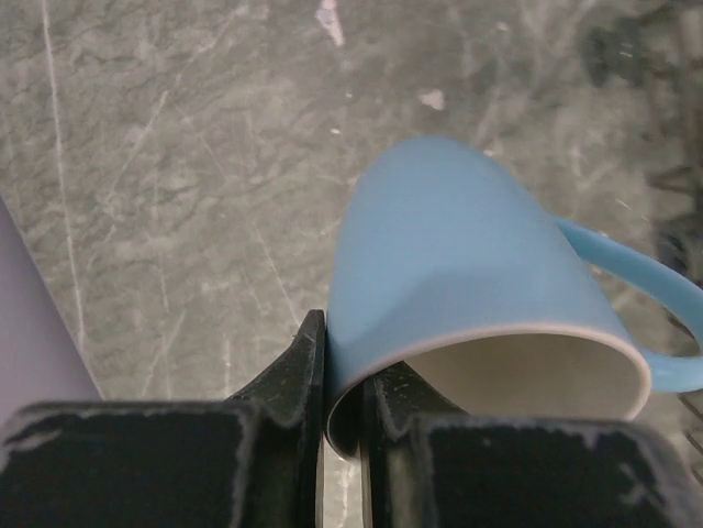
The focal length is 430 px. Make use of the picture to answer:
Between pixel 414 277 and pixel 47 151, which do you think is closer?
pixel 414 277

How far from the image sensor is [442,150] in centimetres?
14.0

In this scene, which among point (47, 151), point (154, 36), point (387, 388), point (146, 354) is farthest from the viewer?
point (146, 354)

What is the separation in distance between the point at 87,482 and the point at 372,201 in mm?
108

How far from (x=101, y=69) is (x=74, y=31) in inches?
1.11

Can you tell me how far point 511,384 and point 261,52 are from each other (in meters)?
0.239

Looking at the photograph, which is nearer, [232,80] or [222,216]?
[232,80]

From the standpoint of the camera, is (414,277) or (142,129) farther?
(142,129)

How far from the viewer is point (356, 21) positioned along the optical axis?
253 mm

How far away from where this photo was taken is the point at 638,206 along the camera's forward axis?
10.16 inches

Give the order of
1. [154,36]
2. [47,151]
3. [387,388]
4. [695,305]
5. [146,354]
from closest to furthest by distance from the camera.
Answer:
[387,388], [695,305], [154,36], [47,151], [146,354]

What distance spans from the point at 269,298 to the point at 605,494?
292 mm

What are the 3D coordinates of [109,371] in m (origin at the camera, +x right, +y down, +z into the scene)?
(-0.201, 0.087, 0.357)

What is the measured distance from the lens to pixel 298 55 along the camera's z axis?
0.863 feet

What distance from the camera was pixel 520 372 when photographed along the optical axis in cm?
13.5

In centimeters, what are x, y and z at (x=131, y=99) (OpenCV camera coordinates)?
(-14.7, -11.2, 28.7)

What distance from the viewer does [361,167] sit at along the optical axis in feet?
0.908

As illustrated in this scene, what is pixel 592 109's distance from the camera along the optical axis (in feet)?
0.810

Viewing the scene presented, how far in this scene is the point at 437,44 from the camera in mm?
250

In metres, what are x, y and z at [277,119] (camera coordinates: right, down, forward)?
(-0.047, -0.095, 0.276)

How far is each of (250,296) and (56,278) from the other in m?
0.162

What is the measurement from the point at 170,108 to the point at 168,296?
0.136 m

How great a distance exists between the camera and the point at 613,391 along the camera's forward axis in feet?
0.381
